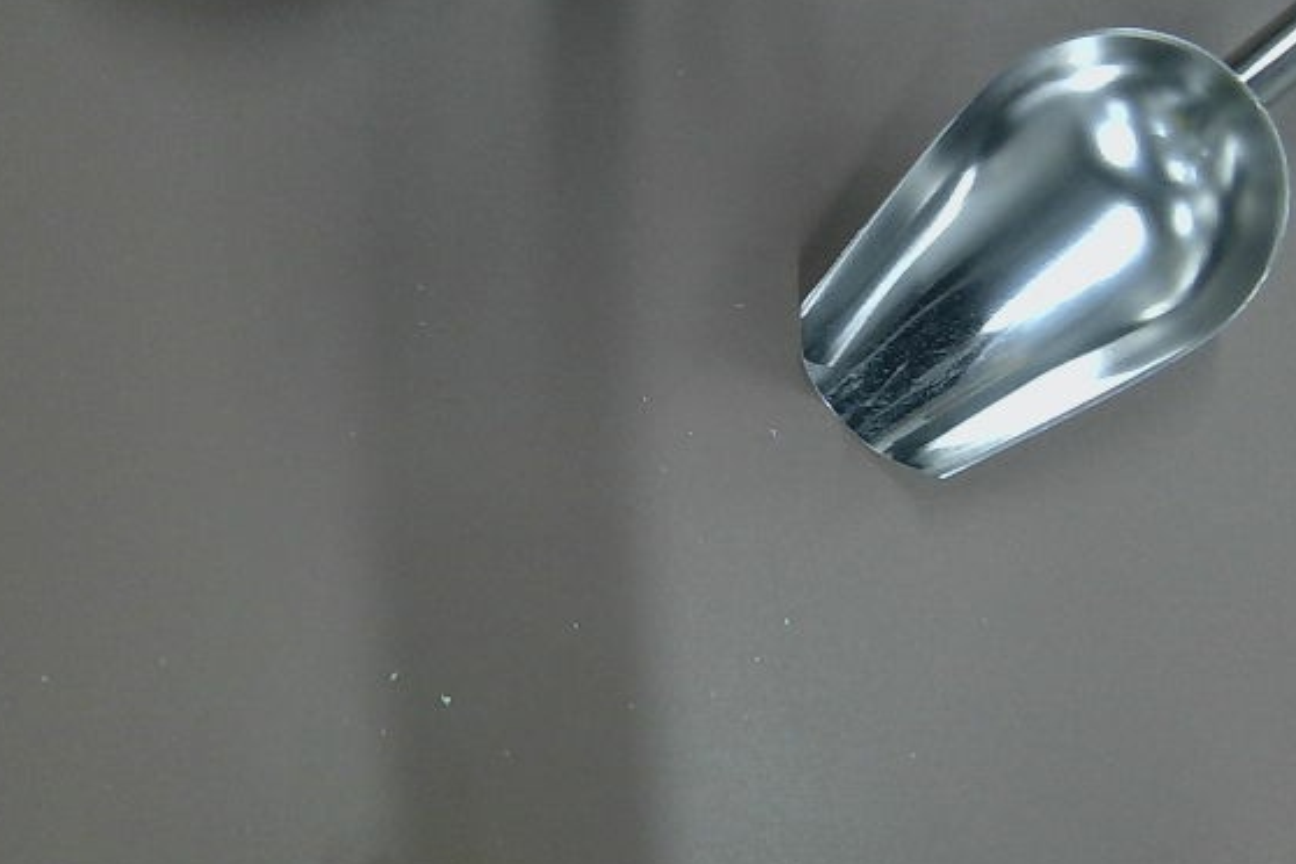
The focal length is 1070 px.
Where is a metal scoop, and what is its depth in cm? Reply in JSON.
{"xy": [1046, 245], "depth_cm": 32.2}
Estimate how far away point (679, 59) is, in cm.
34.7
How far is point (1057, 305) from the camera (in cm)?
32.4
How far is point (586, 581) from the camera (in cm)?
36.0
